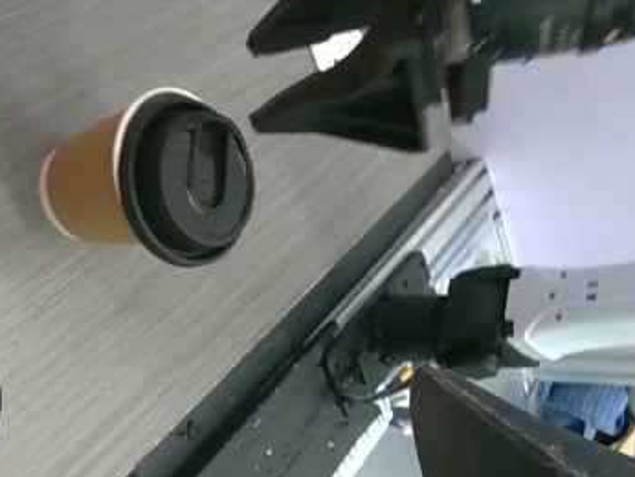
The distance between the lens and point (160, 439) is 19 in.
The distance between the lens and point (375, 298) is 27 in.
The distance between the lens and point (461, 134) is 36 in.
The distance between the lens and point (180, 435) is 20 in.
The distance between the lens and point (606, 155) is 34 in.
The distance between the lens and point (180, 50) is 20 in.
